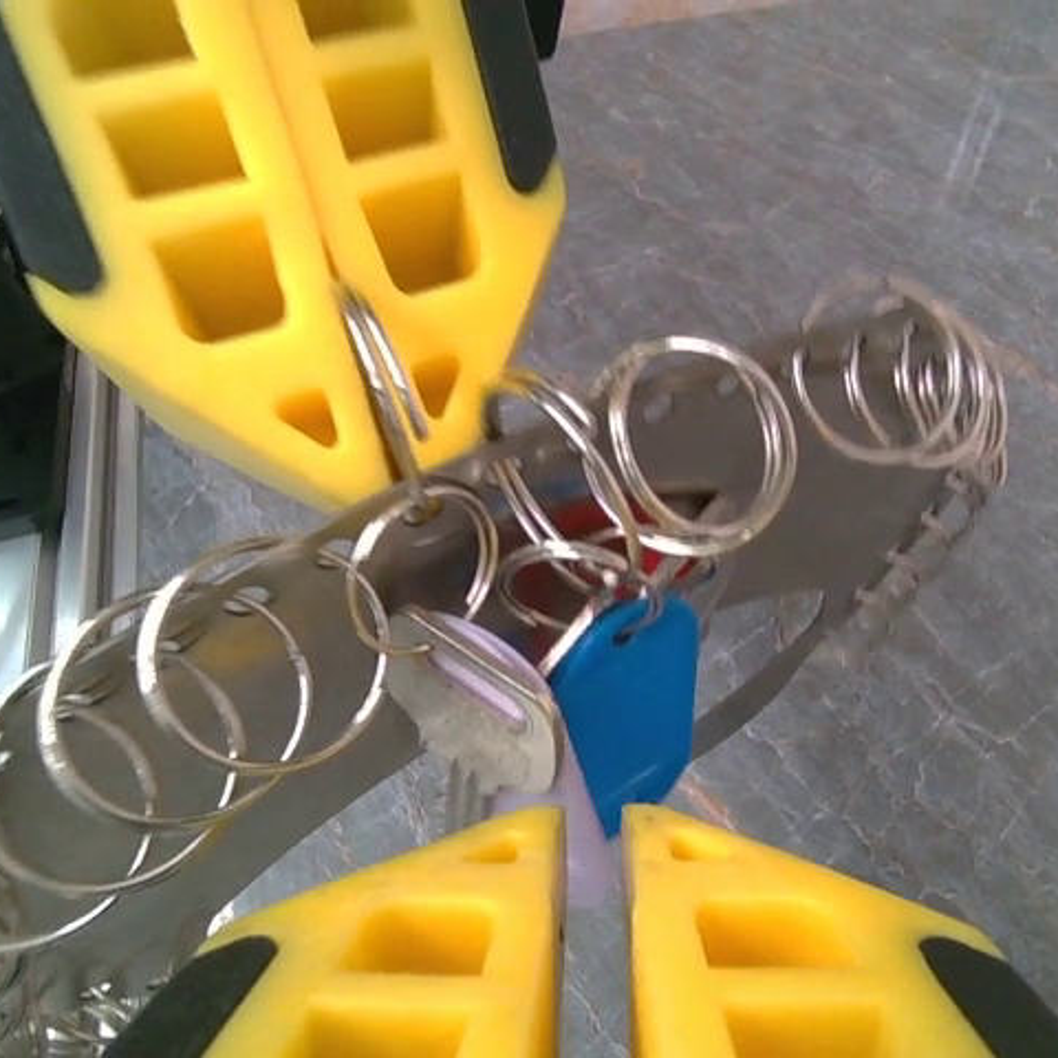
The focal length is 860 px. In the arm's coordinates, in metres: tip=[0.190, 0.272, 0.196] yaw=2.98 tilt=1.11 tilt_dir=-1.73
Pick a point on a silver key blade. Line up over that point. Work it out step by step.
Silver key blade: at (466, 695)
Going straight down, the gripper lands at: (600, 1049)
Error right in the picture ≈ -0.016 m
Error up in the picture ≈ 0.016 m
Picture right, in the arm's axes = (cos(yaw), sin(yaw)) = (cos(2.98), sin(2.98)) = (-0.987, 0.161)
Picture up, in the arm's axes = (-sin(yaw), cos(yaw)) = (-0.161, -0.987)
Move = error right · picture right + error up · picture up = -0.016 · (-0.987, 0.161) + 0.016 · (-0.161, -0.987) = (0.013, -0.018) m
Goal = tip + move = (0.190, 0.272) + (0.013, -0.018) = (0.203, 0.254) m
Length of the move = √(0.013² + (-0.018)²) = 0.022 m
Lined up to begin with (within 0.02 m)? 0.022 ≥ 0.02, so no
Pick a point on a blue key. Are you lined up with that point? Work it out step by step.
Blue key: at (624, 702)
Going straight down, the gripper lands at: (600, 1049)
Error right in the picture ≈ 0.003 m
Error up in the picture ≈ 0.019 m
Picture right, in the arm's axes = (cos(yaw), sin(yaw)) = (cos(2.98), sin(2.98)) = (-0.987, 0.161)
Picture up, in the arm's axes = (-sin(yaw), cos(yaw)) = (-0.161, -0.987)
Move = error right · picture right + error up · picture up = 0.003 · (-0.987, 0.161) + 0.019 · (-0.161, -0.987) = (-0.006, -0.018) m
Goal = tip + move = (0.190, 0.272) + (-0.006, -0.018) = (0.184, 0.254) m
Length of the move = √((-0.006)² + (-0.018)²) = 0.019 m
Lined up (within 0.02 m)? 0.019 < 0.02, so yes
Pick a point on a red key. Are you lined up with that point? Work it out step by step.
Red key: at (580, 523)
Going straight down, the gripper lands at: (600, 1049)
Error right in the picture ≈ -0.002 m
Error up in the picture ≈ 0.029 m
Picture right, in the arm's axes = (cos(yaw), sin(yaw)) = (cos(2.98), sin(2.98)) = (-0.987, 0.161)
Picture up, in the arm's axes = (-sin(yaw), cos(yaw)) = (-0.161, -0.987)
Move = error right · picture right + error up · picture up = -0.002 · (-0.987, 0.161) + 0.029 · (-0.161, -0.987) = (-0.003, -0.029) m
Goal = tip + move = (0.190, 0.272) + (-0.003, -0.029) = (0.187, 0.243) m
Length of the move = √((-0.003)² + (-0.029)²) = 0.029 m
Lined up (within 0.02 m)? 0.029 ≥ 0.02, so no
